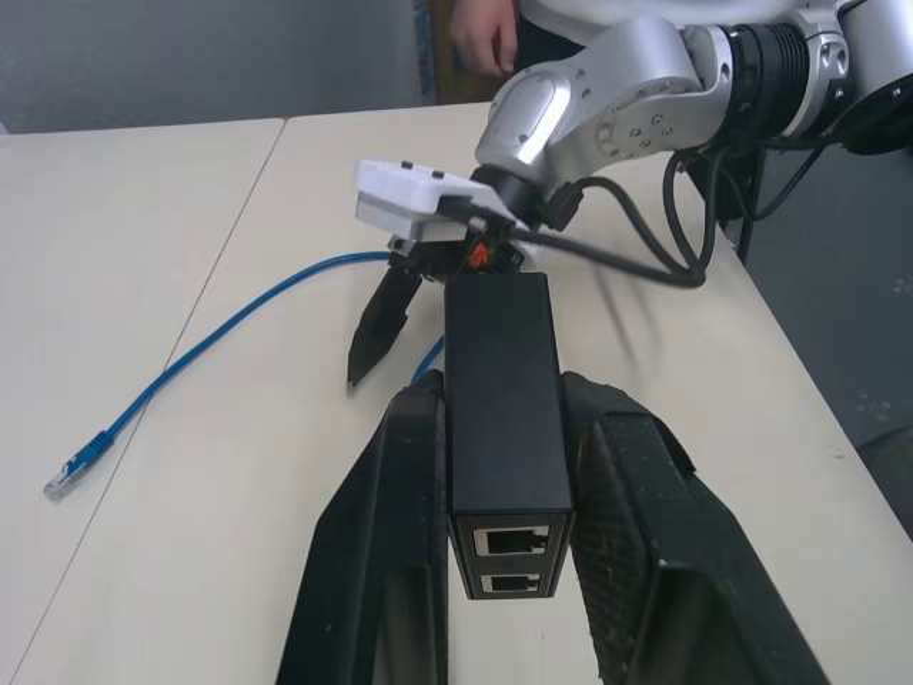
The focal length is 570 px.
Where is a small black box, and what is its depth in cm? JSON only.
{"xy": [511, 503], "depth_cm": 7.5}
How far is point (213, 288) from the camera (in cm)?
39.7
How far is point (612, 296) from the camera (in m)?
0.361
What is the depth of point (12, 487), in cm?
29.5
